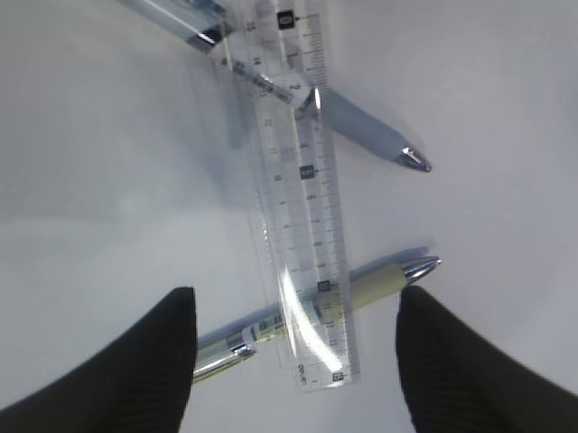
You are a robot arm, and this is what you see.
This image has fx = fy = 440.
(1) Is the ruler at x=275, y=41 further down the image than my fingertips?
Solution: no
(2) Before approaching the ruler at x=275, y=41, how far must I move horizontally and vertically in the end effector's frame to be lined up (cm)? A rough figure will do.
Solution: 1 centimeter left and 7 centimeters up
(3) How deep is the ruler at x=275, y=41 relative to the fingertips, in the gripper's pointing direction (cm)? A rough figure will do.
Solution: 4 centimeters
